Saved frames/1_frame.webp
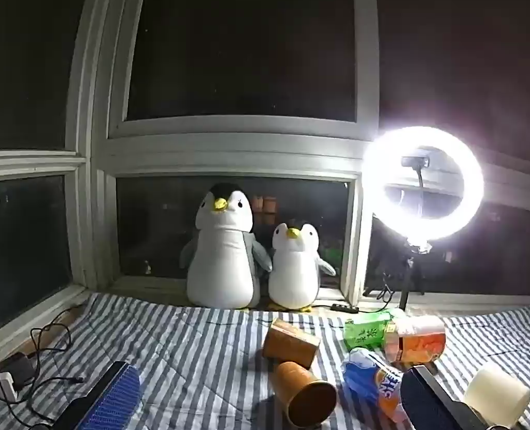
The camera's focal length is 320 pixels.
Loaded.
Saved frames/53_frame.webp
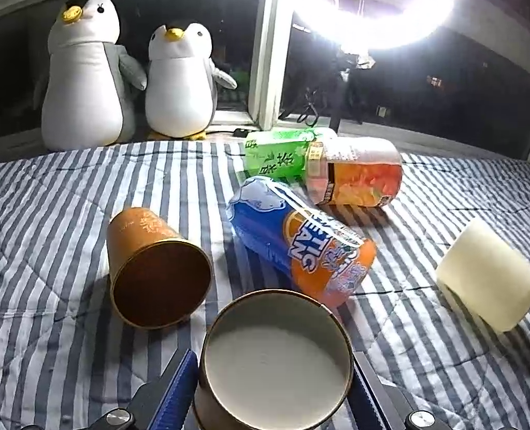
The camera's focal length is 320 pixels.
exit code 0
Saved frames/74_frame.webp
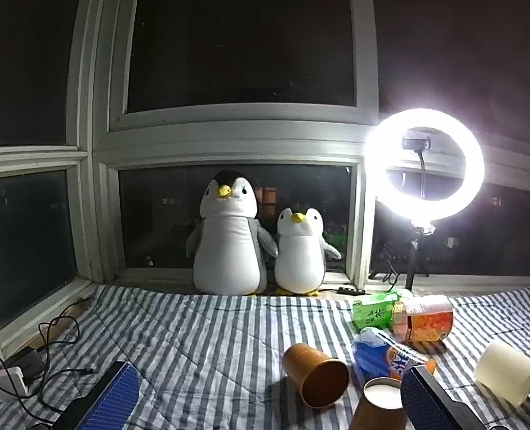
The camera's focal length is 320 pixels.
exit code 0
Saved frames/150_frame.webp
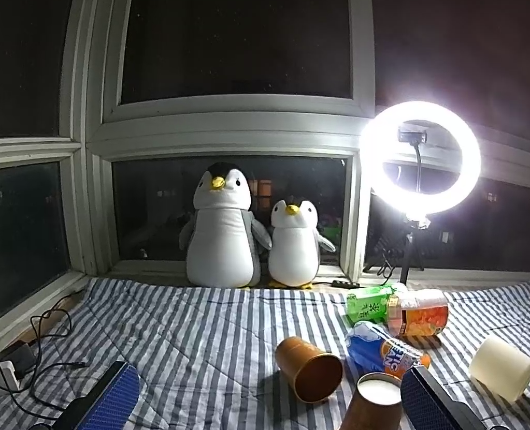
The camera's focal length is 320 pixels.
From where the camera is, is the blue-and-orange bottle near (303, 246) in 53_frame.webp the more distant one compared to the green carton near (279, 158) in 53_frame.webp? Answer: no
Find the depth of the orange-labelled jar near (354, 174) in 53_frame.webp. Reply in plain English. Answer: The orange-labelled jar near (354, 174) in 53_frame.webp sits 34.2 centimetres from the camera.
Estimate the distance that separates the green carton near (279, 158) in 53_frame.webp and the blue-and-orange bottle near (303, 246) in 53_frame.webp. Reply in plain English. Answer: The green carton near (279, 158) in 53_frame.webp and the blue-and-orange bottle near (303, 246) in 53_frame.webp are 19.1 centimetres apart.
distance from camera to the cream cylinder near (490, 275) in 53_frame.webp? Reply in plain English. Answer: The distance from the camera to the cream cylinder near (490, 275) in 53_frame.webp comes out to 23.0 centimetres.
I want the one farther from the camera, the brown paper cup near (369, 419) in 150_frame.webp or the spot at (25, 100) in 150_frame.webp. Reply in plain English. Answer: For the brown paper cup near (369, 419) in 150_frame.webp versus the spot at (25, 100) in 150_frame.webp, the deeper object is the spot at (25, 100) in 150_frame.webp.
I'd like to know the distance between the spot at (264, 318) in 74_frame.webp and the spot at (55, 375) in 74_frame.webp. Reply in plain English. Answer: A straight line from the spot at (264, 318) in 74_frame.webp to the spot at (55, 375) in 74_frame.webp would be 41.5 centimetres long.
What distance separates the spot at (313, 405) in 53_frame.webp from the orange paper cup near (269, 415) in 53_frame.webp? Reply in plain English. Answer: The vector from the spot at (313, 405) in 53_frame.webp to the orange paper cup near (269, 415) in 53_frame.webp has a length of 1.5 centimetres.
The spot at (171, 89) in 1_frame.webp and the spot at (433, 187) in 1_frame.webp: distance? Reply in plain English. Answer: In the real scene, the spot at (171, 89) in 1_frame.webp and the spot at (433, 187) in 1_frame.webp are separated by 71.3 centimetres, point to point.
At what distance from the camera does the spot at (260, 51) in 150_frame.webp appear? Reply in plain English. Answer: The depth of the spot at (260, 51) in 150_frame.webp is 73.9 centimetres.
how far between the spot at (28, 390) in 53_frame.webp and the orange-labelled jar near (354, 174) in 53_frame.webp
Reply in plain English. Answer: The direct distance between the spot at (28, 390) in 53_frame.webp and the orange-labelled jar near (354, 174) in 53_frame.webp works out to 36.5 centimetres.
